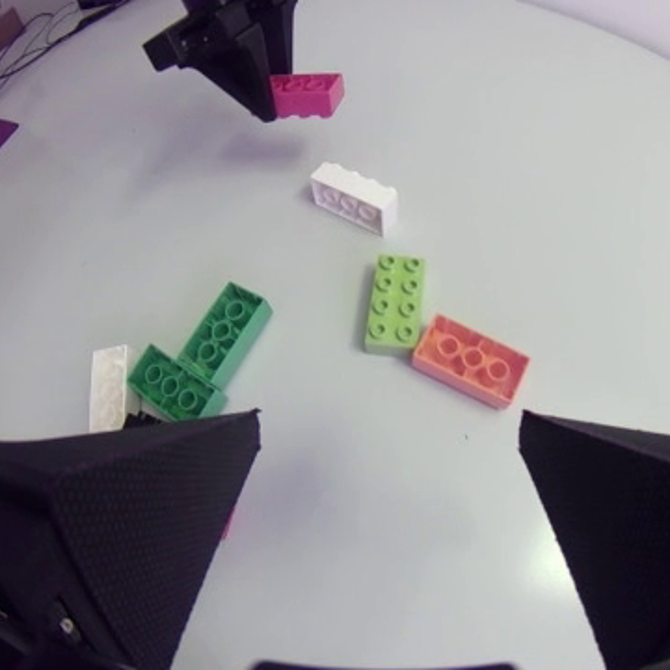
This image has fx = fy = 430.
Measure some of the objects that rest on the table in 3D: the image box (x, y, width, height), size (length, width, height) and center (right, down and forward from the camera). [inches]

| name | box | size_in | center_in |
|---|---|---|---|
| light green toy brick | [179, 283, 93, 106] | [2.5, 1.5, 0.9] | [-2.7, 0.1, 10.6] |
| white toy brick | [311, 162, 85, 74] | [2.6, 0.9, 1.2] | [0.5, -3.8, 11.6] |

